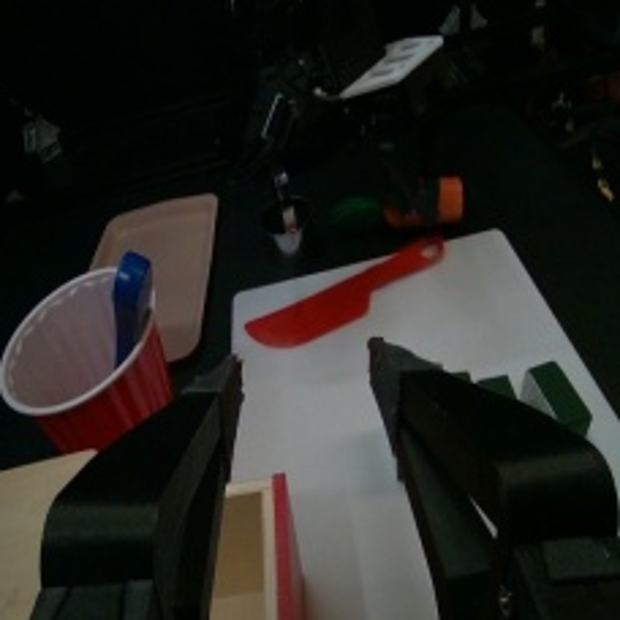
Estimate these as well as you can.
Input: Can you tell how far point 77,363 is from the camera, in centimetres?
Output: About 28.6 cm.
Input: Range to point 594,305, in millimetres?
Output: About 321 mm.
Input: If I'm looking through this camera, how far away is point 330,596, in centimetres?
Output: About 23.5 cm.
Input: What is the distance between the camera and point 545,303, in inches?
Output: About 12.9 in.
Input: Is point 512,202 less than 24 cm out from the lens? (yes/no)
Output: No.
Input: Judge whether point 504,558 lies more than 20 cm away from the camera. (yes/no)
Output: No.
